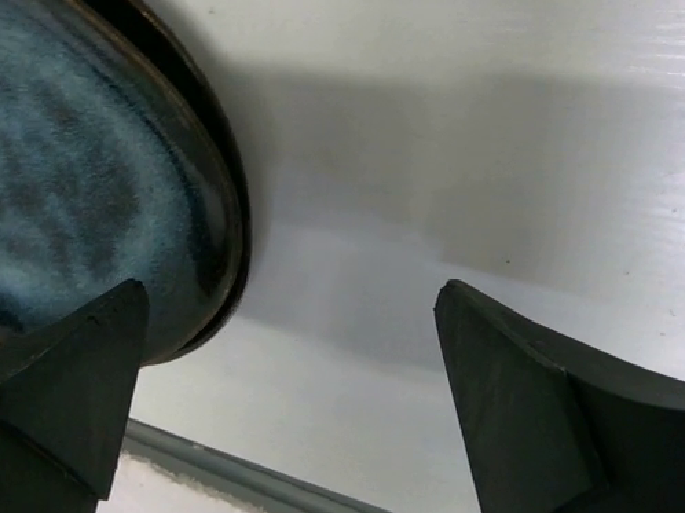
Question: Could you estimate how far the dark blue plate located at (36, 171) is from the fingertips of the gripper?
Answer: 4.1 inches

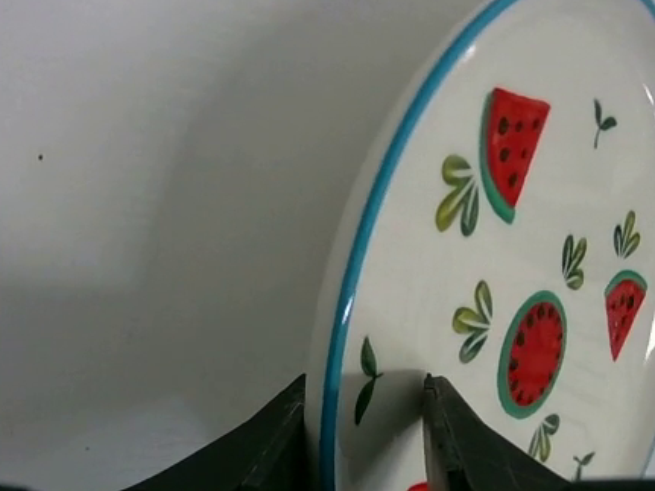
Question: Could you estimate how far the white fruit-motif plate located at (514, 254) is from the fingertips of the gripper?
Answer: 2.3 inches

